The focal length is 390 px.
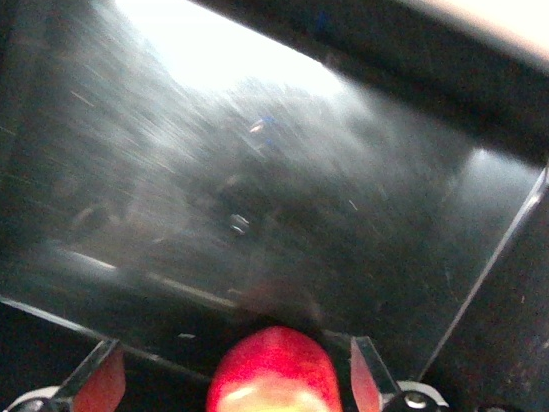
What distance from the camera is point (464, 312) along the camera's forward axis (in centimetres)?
24.1

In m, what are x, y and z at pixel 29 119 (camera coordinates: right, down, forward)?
(-0.139, -0.049, 0.214)

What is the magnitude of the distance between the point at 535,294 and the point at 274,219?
0.456 feet

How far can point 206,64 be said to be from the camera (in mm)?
206

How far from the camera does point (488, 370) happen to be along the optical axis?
205 mm

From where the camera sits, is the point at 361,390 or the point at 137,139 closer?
the point at 361,390

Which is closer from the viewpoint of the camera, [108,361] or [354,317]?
[108,361]

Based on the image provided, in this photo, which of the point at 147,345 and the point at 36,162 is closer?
the point at 36,162

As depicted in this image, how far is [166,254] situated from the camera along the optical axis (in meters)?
0.236

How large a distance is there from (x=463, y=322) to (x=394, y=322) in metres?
0.040

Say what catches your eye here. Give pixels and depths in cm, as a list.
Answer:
- apple [275, 384]: 21.2 cm

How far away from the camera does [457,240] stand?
0.232 meters

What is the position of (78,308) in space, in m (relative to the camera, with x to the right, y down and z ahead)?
(-0.126, 0.066, 0.245)

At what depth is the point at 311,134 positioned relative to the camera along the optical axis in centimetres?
21.6

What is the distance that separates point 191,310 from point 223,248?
0.047 m

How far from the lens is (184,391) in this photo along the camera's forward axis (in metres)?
0.250

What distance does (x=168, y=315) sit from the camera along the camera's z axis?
0.246m

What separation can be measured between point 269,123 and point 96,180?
10.7cm
